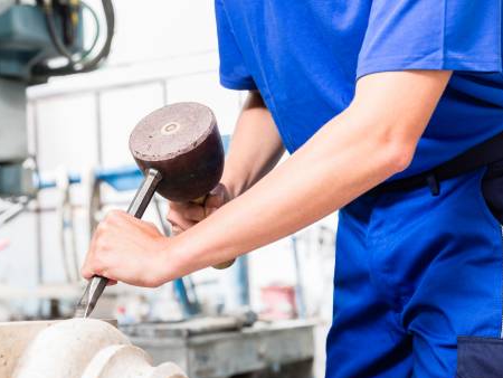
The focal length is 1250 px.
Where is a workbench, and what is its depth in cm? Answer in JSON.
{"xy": [233, 350], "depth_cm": 447.7}
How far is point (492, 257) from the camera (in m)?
2.365
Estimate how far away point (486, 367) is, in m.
2.331
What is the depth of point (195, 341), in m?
4.183
